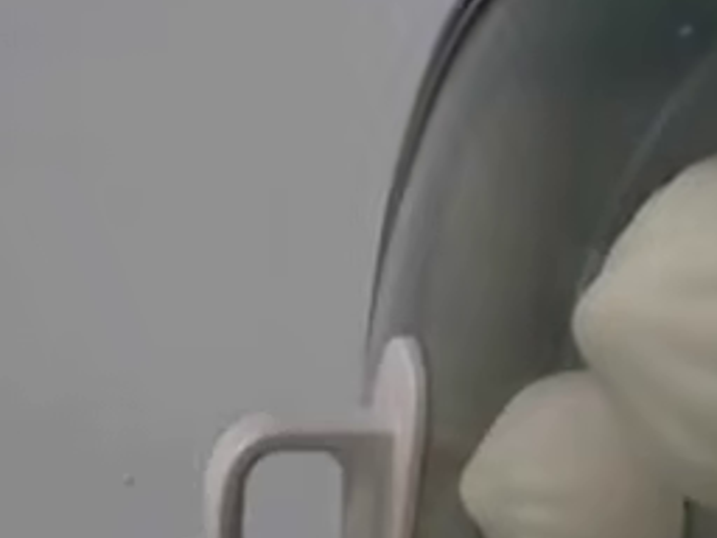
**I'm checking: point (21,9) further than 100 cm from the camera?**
no

